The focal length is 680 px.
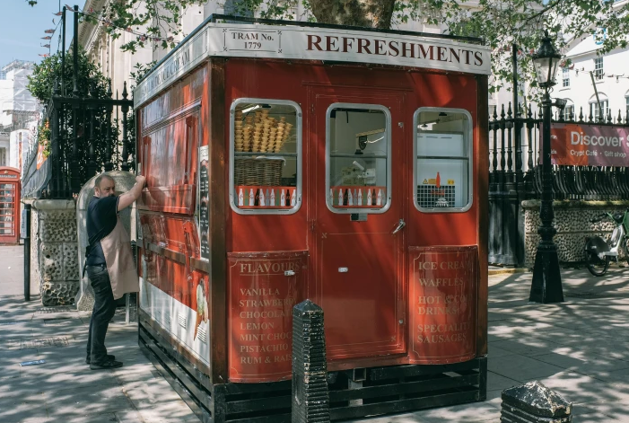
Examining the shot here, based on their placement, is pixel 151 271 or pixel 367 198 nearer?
pixel 367 198

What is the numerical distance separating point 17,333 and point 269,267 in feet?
17.0

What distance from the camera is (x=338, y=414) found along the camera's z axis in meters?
5.36

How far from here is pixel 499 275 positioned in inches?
579

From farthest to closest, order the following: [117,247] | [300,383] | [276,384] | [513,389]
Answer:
[117,247] → [276,384] → [300,383] → [513,389]

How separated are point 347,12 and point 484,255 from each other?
405cm

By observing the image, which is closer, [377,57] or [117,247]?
[377,57]

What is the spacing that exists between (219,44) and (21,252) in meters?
18.7

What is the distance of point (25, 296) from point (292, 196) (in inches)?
311

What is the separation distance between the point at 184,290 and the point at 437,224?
223 centimetres

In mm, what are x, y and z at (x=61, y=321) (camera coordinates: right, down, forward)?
(-3595, 1555, 9665)

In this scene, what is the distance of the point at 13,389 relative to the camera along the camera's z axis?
6.27 metres

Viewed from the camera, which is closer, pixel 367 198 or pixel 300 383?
pixel 300 383

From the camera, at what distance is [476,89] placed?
5.93 m

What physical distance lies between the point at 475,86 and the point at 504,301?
6.45 meters

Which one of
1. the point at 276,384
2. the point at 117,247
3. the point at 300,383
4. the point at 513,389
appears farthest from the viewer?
the point at 117,247

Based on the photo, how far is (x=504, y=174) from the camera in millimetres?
15448

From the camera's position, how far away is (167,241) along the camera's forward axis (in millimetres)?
6481

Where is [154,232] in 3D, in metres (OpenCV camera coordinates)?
(-1.64, 0.21, 6.99)

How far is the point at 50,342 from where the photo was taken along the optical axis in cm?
827

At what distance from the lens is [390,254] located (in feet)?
18.3

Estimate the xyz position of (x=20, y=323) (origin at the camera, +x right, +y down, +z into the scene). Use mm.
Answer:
(-4090, 1559, 9449)

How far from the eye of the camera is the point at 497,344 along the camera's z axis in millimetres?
8159
